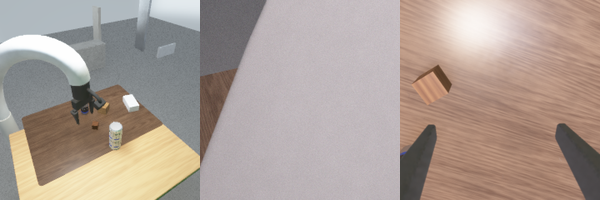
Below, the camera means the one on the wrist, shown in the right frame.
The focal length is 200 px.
Operator: Tell me the distance from the camera to the block at (432, 85). (in cm)
Robot: Approximately 21.0 cm.
Operator: Next: the point at (540, 21) or the point at (463, 108), which is closer to the camera?
Robot: The point at (540, 21).
Operator: Which is the far one, the point at (546, 186) or the point at (597, 15)?
Robot: The point at (546, 186).
Operator: When you look at this photo, can you tell me which of the two, the point at (434, 123) or the point at (534, 167), is positioned farther away from the camera that took it?
Robot: The point at (534, 167).
Operator: Along the viewing direction, how far away is the point at (504, 74)? (in cm)
Robot: Approximately 24.2 cm.
